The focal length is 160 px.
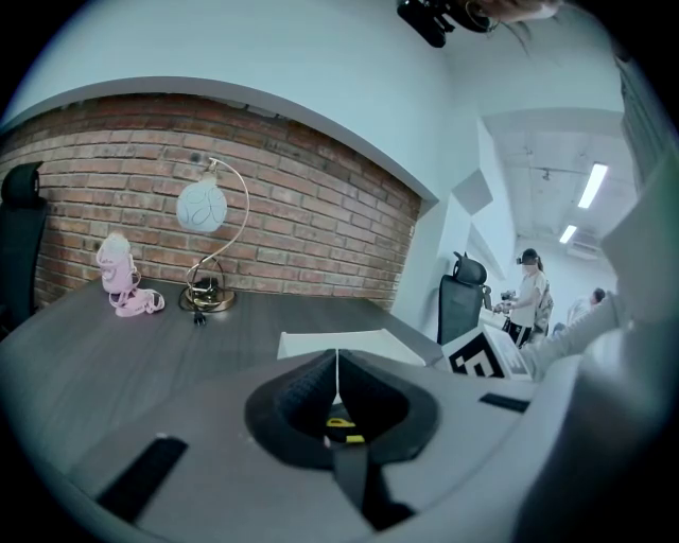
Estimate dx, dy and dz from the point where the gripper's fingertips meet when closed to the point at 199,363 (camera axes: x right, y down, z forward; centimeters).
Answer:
(-25.8, 11.3, 10.0)

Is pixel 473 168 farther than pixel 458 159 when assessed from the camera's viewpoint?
No

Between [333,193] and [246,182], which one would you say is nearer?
[246,182]

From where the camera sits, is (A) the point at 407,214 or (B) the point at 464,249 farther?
(B) the point at 464,249

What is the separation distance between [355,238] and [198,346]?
69.9 cm

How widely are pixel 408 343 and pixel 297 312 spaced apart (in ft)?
1.288

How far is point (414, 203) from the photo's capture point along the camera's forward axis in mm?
896

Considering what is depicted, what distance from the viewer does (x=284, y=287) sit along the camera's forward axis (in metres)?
0.642

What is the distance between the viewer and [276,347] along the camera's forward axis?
332 mm

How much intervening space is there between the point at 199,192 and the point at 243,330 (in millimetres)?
349

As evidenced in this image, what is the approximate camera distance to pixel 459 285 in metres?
0.796

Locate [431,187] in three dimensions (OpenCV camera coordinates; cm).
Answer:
(50.6, -46.2, 74.6)

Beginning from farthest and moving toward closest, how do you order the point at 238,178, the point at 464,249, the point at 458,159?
the point at 464,249 > the point at 458,159 > the point at 238,178

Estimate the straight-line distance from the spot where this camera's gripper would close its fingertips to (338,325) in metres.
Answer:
0.423

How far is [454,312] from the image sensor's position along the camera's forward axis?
76.8 centimetres

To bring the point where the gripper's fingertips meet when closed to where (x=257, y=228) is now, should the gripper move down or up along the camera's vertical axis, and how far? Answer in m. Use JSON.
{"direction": "up", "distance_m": 0.209}

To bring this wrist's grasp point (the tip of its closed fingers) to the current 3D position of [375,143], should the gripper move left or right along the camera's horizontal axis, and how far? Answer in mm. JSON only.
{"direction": "right", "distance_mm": 134}

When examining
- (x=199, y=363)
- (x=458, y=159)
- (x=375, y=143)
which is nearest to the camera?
(x=199, y=363)

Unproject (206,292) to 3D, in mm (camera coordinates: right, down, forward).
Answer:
(-385, 61, 385)

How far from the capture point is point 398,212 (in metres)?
0.849

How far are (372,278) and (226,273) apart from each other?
27.46 inches

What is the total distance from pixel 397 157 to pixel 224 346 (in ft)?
2.883

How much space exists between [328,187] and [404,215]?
0.506 meters

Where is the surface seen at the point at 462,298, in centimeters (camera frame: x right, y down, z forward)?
(72.4, 16.0, 79.9)

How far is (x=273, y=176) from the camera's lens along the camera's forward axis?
0.510m

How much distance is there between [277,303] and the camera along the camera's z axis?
542 mm

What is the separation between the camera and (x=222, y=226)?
0.473m
